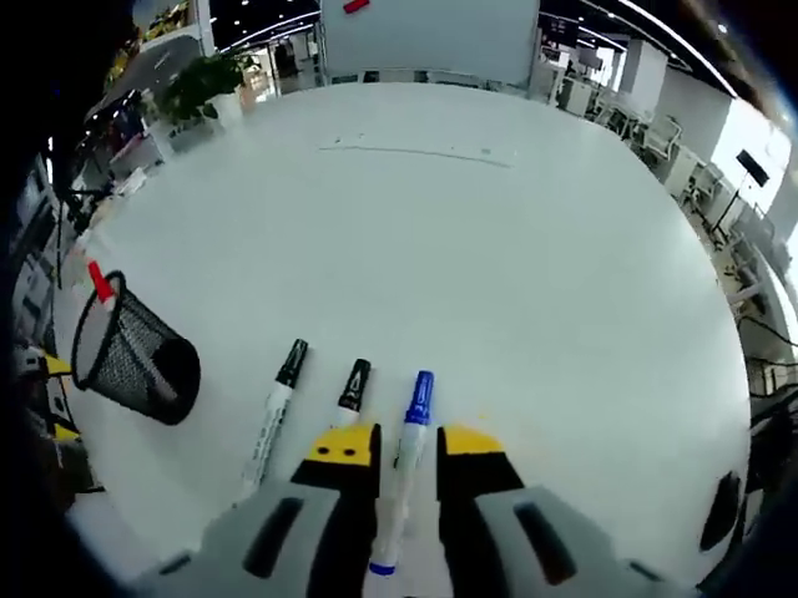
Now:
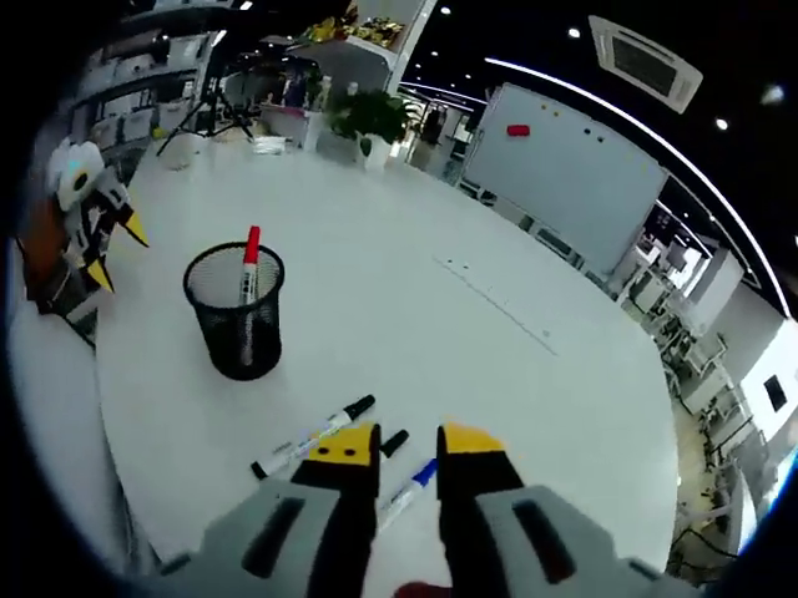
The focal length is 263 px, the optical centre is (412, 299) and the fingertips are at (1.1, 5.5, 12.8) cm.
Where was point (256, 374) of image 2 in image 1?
[189, 403]
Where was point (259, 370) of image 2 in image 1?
[190, 397]
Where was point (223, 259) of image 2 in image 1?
[91, 321]
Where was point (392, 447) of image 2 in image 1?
[358, 391]
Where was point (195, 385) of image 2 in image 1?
[147, 451]
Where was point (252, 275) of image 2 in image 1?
[115, 311]
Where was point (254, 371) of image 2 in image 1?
[187, 402]
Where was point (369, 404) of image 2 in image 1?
[302, 352]
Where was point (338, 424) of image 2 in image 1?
[279, 403]
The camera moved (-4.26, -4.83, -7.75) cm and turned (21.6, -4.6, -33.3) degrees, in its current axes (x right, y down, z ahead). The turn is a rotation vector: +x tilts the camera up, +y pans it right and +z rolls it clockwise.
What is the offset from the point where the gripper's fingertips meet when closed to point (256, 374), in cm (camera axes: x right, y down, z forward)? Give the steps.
In image 1: (189, 403)
Lens distortion: too large to triangulate
Estimated depth ≈ 20.2 cm
Right of the camera ≈ -14.3 cm
Down from the camera ≈ 6.8 cm
From the fingertips = (right, down, depth) − fingertips = (-14.3, 6.8, 20.2) − (1.1, 5.5, 12.8) = (-15.4, 1.3, 7.4) cm
Is that point where the fingertips would close? no
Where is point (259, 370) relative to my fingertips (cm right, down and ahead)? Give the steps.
In image 1: (190, 397)
Lens distortion: too large to triangulate
Estimated depth ≈ 20.2 cm
Right of the camera ≈ -13.8 cm
Down from the camera ≈ 6.4 cm
From the fingertips = (right, down, depth) − fingertips = (-13.8, 6.4, 20.2) − (1.1, 5.5, 12.8) = (-14.9, 0.9, 7.4) cm
Is that point where the fingertips would close? no
